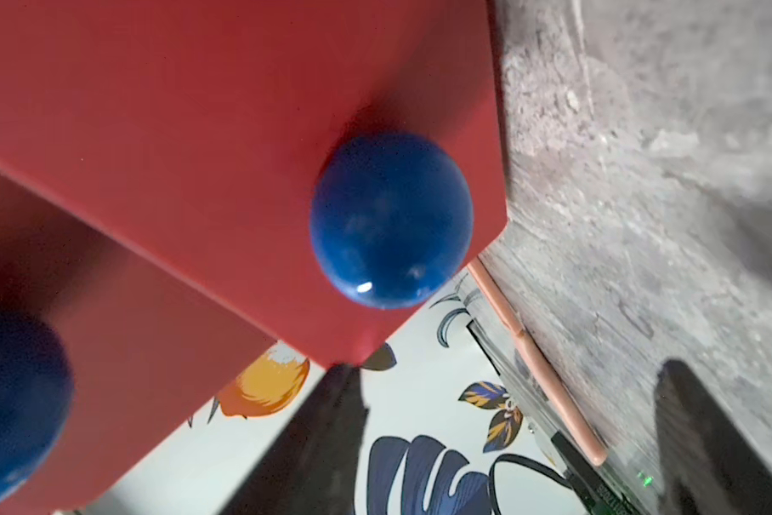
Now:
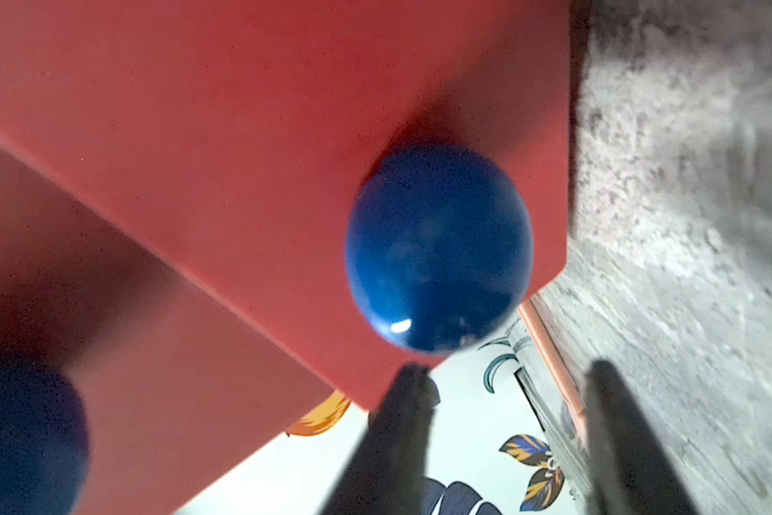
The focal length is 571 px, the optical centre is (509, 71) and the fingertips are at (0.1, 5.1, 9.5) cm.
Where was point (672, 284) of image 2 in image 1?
[555, 162]
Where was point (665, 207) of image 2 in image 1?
[537, 86]
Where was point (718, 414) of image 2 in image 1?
[610, 274]
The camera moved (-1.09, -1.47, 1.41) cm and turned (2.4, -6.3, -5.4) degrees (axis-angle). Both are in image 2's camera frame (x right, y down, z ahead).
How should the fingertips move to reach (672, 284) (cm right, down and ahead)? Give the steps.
Match in image 1: (555, 162)
Lens distortion: small, but non-square pixels can throw off triangulation
Depth by eye ≈ 12.4 cm
Right of the camera ≈ 3.5 cm
Down from the camera ≈ 4.3 cm
From the fingertips = (right, down, depth) - fingertips = (3.5, 4.3, 12.4) - (0.1, 5.1, 9.5) = (3.4, -0.8, 2.9) cm
Between the fingers? no
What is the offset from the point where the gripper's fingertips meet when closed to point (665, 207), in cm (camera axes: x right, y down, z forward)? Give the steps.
Match in image 1: (537, 86)
Lens distortion: small, but non-square pixels can throw off triangulation
Depth by eye ≈ 10.9 cm
Right of the camera ≈ 3.0 cm
Down from the camera ≈ 2.4 cm
From the fingertips = (right, down, depth) - fingertips = (3.0, 2.4, 10.9) - (0.1, 5.1, 9.5) = (2.9, -2.7, 1.4) cm
Between the fingers? no
